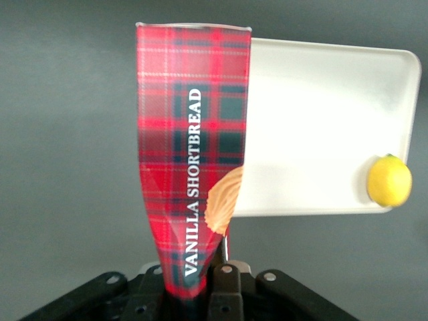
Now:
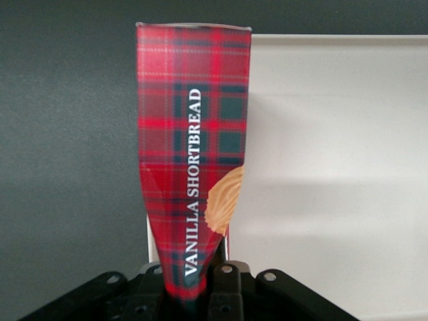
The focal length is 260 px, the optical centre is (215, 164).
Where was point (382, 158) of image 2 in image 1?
[316, 117]
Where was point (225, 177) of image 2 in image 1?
moved
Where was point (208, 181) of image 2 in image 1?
moved
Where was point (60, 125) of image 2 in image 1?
[128, 83]
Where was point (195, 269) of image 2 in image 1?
moved
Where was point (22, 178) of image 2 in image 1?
[105, 114]
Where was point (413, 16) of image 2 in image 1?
[343, 32]
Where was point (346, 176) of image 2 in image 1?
[294, 127]
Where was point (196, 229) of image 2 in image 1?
moved
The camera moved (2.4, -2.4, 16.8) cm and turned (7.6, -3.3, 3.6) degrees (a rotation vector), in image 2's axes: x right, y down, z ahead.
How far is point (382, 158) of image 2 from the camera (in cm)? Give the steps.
Same point in image 1: (316, 117)
Lens distortion: small
Without the rotation = (316, 117) rotated by (-7.6, 3.3, -3.6) degrees = (330, 145)
Parallax in x = 330 - 382 = -52 px
Pixels from centre = 330 - 215 = 115 px
Depth = (focal length · move right - pixels from centre · move ahead) / parallax = (260 · 2.4 - 115 · 16.8) / (-52) = (624 - 1932) / (-52) = -1308 / (-52) = 25.2 cm
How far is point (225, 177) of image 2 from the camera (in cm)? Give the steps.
Same point in image 1: it moved, so can't triangulate
Estimated depth ≈ 9.6 cm
